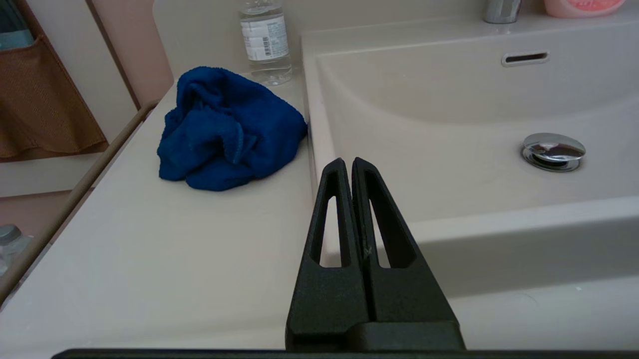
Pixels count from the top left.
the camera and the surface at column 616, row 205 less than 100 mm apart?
No.
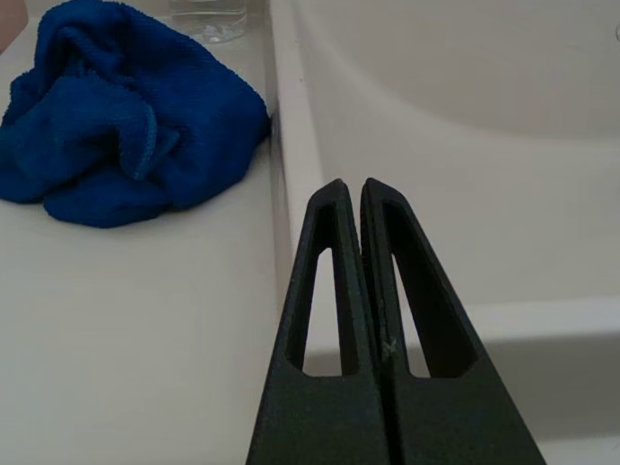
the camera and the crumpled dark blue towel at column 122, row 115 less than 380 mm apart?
Yes.
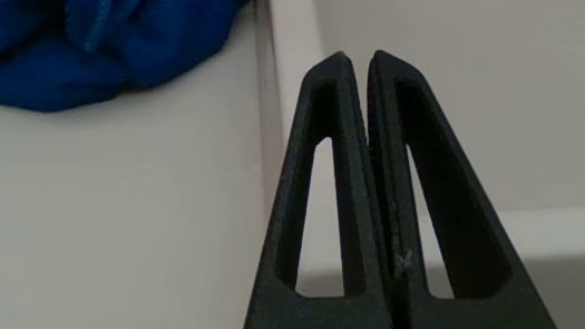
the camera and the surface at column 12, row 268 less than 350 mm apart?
Yes.
